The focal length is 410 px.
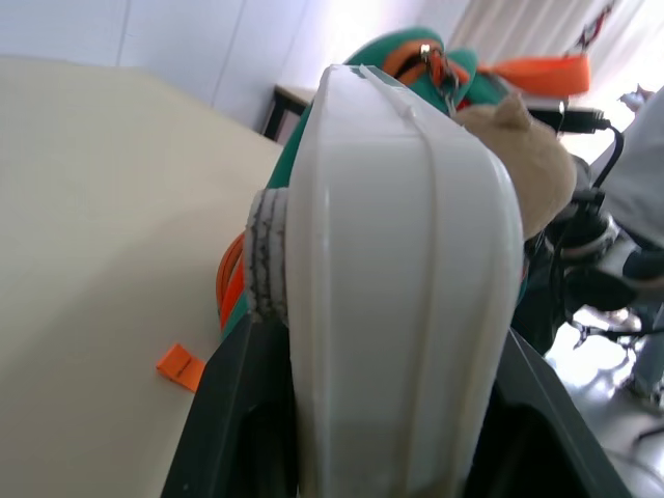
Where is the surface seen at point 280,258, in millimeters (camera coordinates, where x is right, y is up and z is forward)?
(-8, -1, 62)

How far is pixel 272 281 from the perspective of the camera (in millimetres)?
63

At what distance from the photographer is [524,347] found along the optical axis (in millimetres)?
73

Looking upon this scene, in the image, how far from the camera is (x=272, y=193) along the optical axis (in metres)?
0.07

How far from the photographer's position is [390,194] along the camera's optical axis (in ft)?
0.19

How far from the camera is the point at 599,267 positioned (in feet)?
1.33

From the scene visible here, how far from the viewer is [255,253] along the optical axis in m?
0.06

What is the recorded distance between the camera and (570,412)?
63 mm

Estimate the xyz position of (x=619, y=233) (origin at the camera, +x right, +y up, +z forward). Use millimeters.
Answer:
(302, 18, 425)

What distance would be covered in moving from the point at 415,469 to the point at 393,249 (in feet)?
0.11

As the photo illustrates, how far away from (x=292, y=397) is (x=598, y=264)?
0.44 metres

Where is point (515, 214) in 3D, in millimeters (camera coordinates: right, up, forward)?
(28, 6, 62)

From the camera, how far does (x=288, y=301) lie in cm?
6.0

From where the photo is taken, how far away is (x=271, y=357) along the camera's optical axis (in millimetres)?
65
